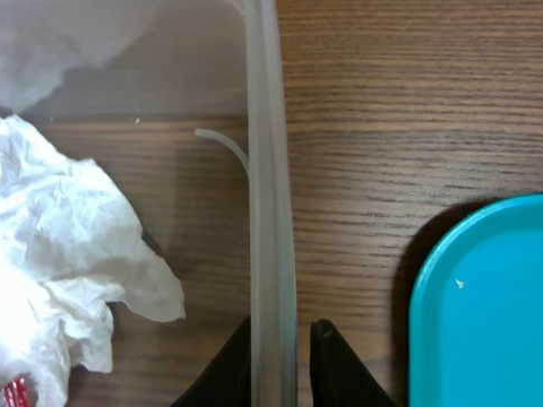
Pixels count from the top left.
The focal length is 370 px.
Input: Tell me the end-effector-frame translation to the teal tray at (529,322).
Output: Right 3.9 inches / down 1.5 inches / forward 1.7 inches.
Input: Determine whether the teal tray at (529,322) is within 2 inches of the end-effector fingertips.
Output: No.
